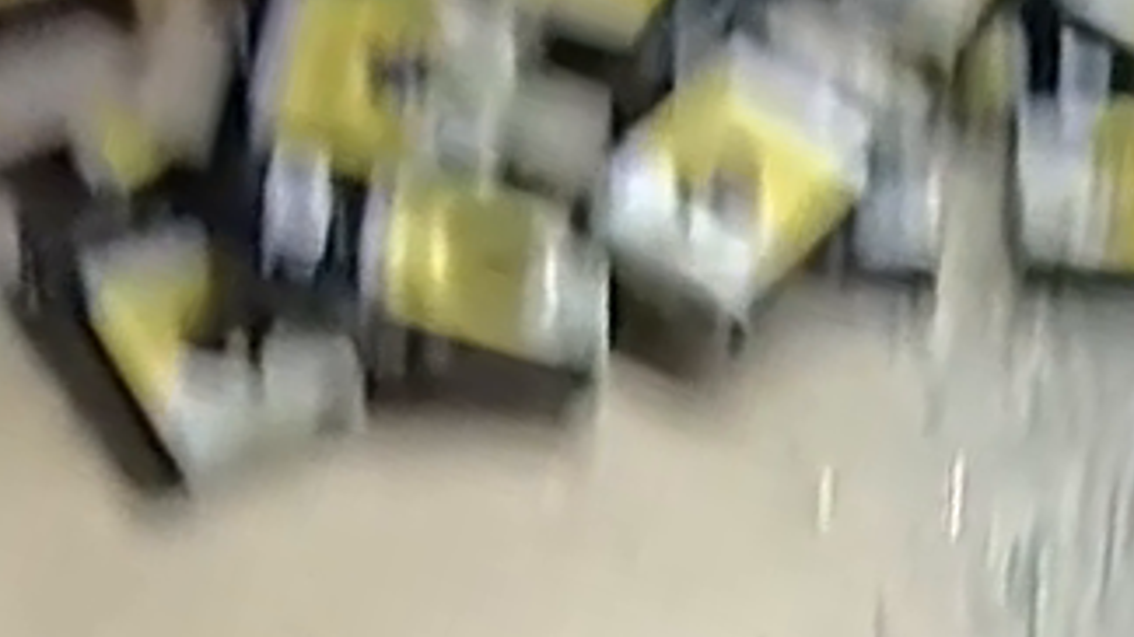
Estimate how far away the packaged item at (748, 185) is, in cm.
55.2
